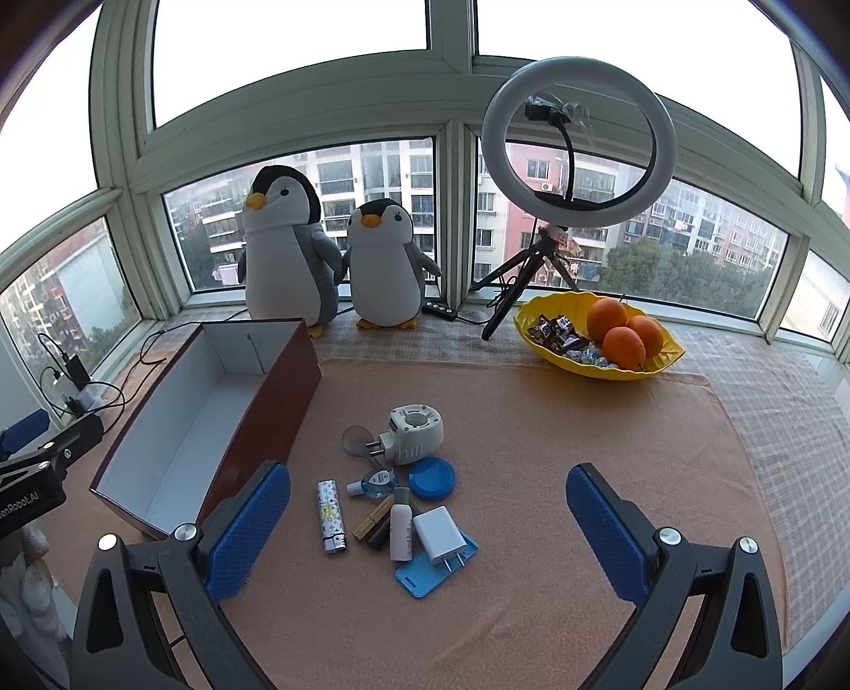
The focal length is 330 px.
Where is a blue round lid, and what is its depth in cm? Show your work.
Pixel: (433, 477)
Edges: (407, 479), (456, 479)
Apparent size = 456 − 407 = 49 px
True size ≈ 5.1 cm
Distance from the camera = focal length × true size ÷ apparent size = 330 × 5.1 ÷ 49 = 34.3 cm
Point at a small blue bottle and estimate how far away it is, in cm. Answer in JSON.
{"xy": [379, 482], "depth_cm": 32.1}
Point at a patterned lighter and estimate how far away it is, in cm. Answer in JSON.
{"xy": [330, 515], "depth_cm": 30.1}
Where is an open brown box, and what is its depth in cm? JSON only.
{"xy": [265, 419], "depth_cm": 31.5}
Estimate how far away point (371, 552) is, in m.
0.28
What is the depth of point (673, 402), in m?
0.41
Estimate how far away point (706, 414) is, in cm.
38.0
